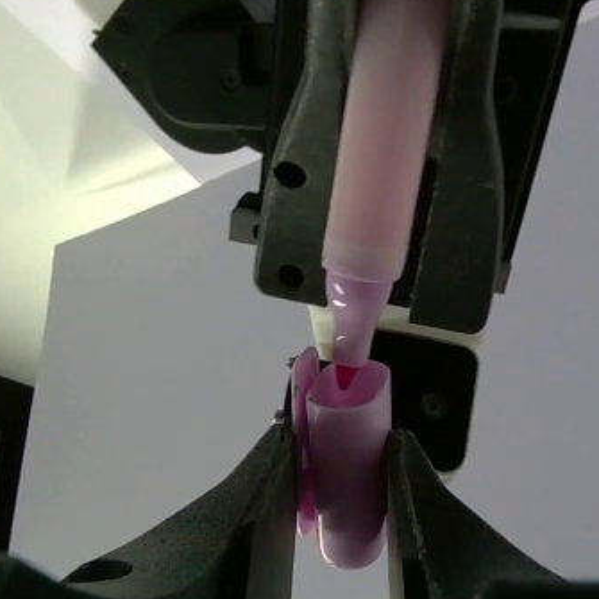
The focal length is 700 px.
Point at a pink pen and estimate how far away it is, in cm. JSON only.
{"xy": [390, 99], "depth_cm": 10.7}
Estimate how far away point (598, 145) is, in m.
0.811
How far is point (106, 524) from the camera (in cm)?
85.1
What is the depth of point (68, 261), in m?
1.050
